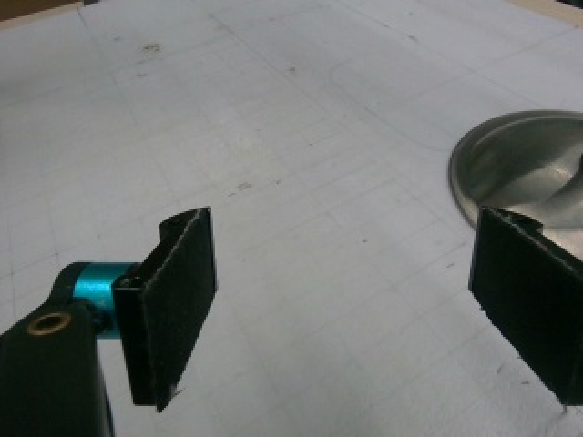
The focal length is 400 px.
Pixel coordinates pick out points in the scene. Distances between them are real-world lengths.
### Point <368, 314> from point <467, 359>, distance? A rough figure will do. Write numbers in words.
two inches

### Could you check which is nearer to the camera, point <429, 75> or point <467, 359>?
point <467, 359>

### What's the depth of point <368, 314> in this frame? A rough figure will do. Write numbers in words.
seven inches

